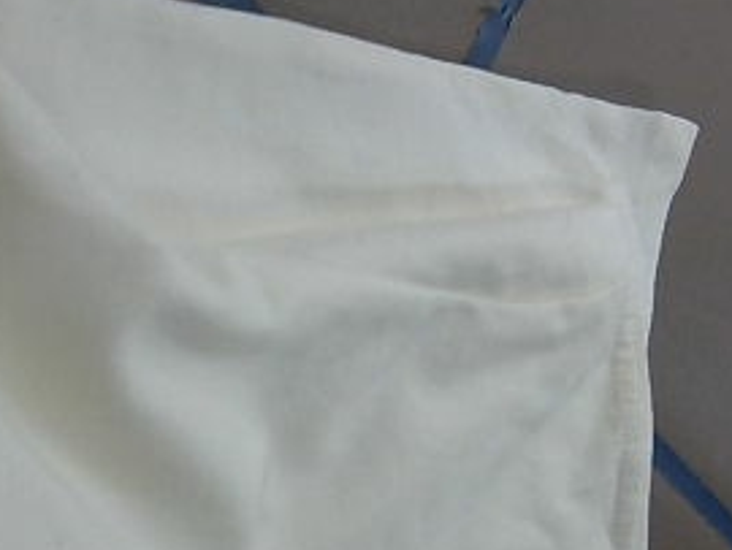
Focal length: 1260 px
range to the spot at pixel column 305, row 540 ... 0.307 m.
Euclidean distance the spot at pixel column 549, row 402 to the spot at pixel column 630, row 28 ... 0.120 m.
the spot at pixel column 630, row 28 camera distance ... 0.393 m.
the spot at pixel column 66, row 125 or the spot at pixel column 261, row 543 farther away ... The spot at pixel column 261, row 543.
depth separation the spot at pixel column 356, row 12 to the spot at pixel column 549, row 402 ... 0.055 m.
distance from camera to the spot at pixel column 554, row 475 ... 0.374 m.
